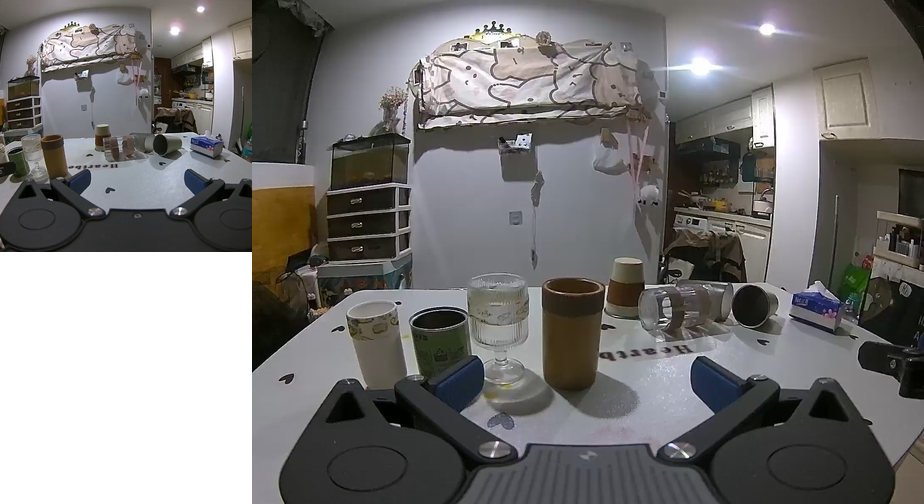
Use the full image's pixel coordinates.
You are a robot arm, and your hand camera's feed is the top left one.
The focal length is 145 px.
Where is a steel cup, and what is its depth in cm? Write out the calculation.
Position in the image: (167, 145)
Opposite edges: (152, 143), (180, 148)
Size in pixels = sqrt((180 - 152)^2 + (148 - 143)^2) = 28 px
Actual size: about 11.6 cm
Depth = focal length * actual size / size in pixels = 145 * 11.6 / 28 = 60.1 cm
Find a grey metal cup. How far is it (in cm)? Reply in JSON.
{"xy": [147, 142], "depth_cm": 56.4}
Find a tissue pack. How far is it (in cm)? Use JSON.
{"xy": [206, 146], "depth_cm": 51.0}
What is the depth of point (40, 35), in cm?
98.5
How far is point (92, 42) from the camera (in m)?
1.117
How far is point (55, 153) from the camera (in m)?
0.352
